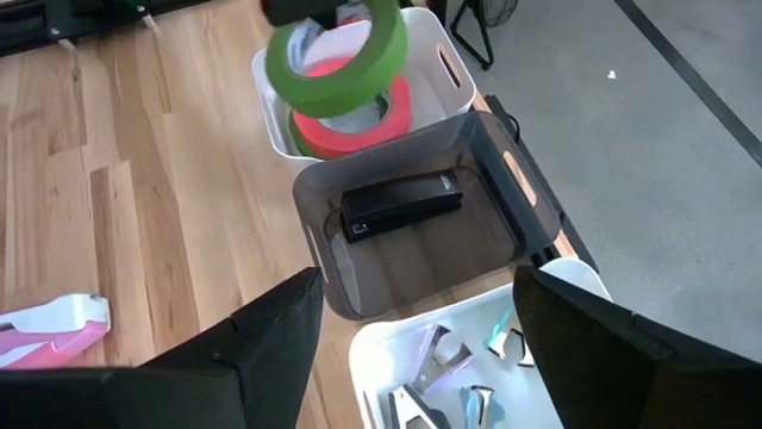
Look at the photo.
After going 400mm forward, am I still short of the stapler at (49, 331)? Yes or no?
no

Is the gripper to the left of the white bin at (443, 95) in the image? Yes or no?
yes

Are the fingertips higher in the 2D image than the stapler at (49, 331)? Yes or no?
Yes.

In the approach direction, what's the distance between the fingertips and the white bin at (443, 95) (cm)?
Approx. 35.3cm.

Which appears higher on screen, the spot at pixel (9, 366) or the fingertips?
In the 2D image, the fingertips appear higher than the spot at pixel (9, 366).

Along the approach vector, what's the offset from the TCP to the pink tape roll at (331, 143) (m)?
It's 0.277m.

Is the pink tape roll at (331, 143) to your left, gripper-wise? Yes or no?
yes

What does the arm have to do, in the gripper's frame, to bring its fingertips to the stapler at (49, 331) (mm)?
You'd move 304mm to the left, 154mm down and 176mm forward.

